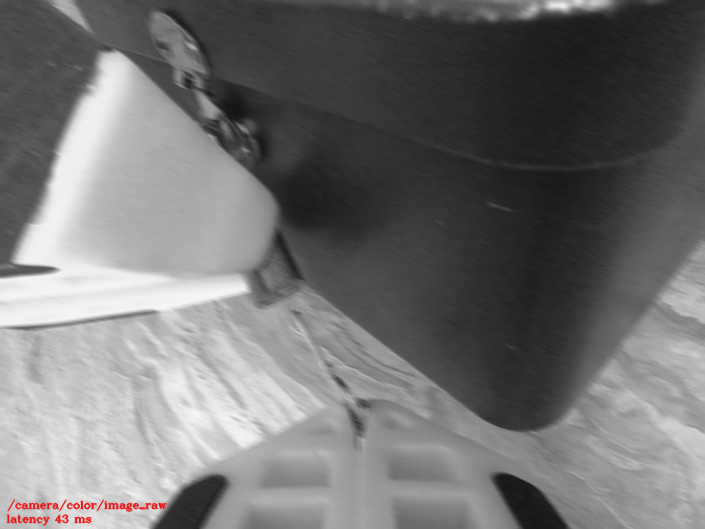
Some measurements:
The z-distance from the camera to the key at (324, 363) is sixteen centimetres.
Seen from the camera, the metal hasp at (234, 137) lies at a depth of nine centimetres.
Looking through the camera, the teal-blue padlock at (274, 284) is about nine centimetres away.
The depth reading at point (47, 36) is six centimetres.
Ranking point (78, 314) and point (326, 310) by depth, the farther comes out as point (326, 310).
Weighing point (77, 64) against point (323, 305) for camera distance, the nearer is point (77, 64).
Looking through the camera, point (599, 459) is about twelve centimetres away.
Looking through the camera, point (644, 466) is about eleven centimetres away.
